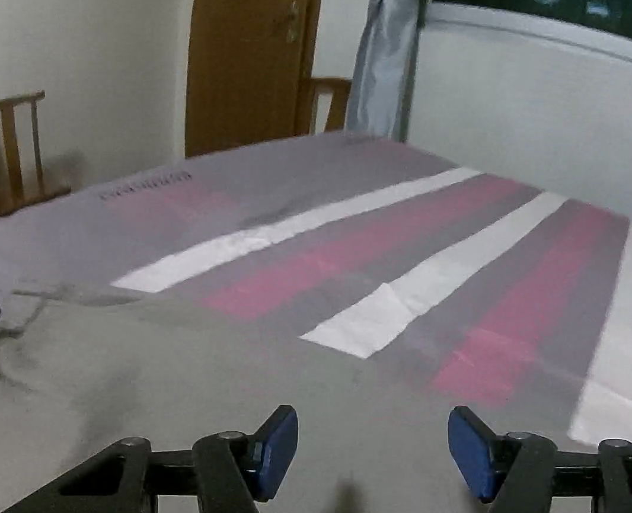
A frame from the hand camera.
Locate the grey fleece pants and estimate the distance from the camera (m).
grey fleece pants not found
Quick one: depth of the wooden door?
1.63 meters
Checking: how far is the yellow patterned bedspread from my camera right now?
not in this picture
